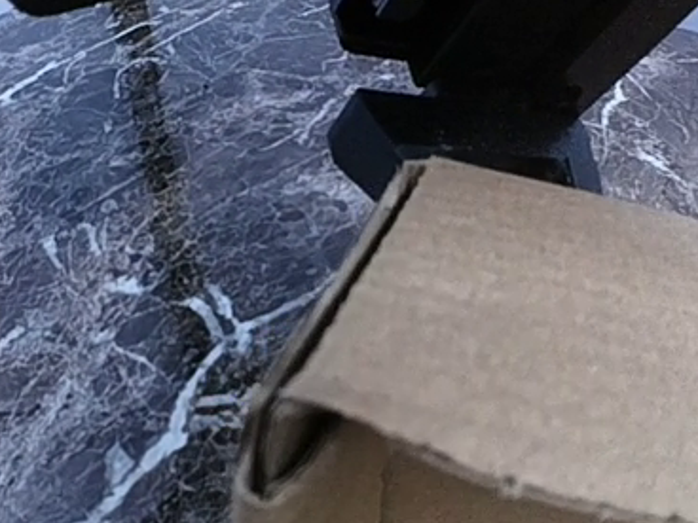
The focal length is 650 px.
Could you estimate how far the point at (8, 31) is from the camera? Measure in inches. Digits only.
17
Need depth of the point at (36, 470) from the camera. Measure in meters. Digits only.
0.16
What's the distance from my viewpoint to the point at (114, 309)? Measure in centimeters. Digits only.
21
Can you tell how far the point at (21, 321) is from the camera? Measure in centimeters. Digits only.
21
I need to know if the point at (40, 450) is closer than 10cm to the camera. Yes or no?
No.
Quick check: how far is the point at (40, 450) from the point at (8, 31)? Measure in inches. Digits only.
16
